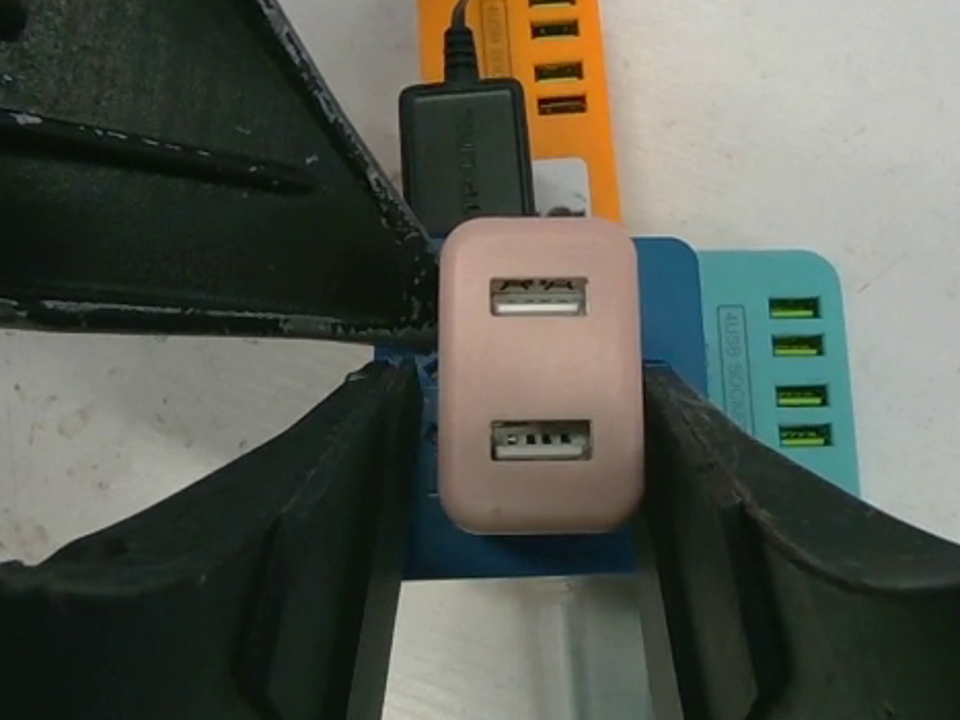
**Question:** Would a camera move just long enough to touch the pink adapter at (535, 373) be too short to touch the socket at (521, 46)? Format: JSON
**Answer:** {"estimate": "yes"}

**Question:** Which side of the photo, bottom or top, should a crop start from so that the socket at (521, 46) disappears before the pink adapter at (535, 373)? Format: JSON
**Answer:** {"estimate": "top"}

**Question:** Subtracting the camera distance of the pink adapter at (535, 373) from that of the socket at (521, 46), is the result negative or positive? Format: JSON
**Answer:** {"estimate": "positive"}

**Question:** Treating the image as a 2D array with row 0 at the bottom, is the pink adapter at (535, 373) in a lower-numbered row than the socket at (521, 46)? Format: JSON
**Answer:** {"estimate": "yes"}

